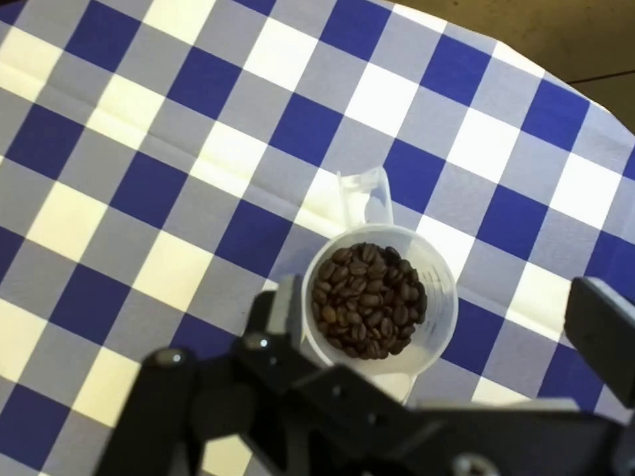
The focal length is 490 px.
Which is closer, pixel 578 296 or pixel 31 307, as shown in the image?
pixel 578 296

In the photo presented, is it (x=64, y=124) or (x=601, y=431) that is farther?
(x=64, y=124)

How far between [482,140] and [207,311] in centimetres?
22.9

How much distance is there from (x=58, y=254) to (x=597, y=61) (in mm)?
1250

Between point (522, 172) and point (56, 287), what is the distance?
334mm

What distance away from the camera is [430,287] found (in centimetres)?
28.5

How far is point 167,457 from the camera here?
83mm

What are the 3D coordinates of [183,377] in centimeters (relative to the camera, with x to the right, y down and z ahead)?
(-2.8, 2.9, 10.3)

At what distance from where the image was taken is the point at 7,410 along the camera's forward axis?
326 mm

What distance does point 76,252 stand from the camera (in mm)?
338

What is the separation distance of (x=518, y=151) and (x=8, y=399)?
0.39 metres

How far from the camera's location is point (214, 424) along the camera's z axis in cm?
11.2

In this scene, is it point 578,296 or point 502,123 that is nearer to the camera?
point 578,296

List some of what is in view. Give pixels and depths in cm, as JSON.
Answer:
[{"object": "jug", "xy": [440, 297], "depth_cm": 26.9}]

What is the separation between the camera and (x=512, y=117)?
0.35m

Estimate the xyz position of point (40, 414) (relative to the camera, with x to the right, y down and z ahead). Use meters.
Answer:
(-0.181, 0.116, 0.326)

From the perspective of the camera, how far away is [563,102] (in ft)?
1.15

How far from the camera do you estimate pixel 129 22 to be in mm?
358
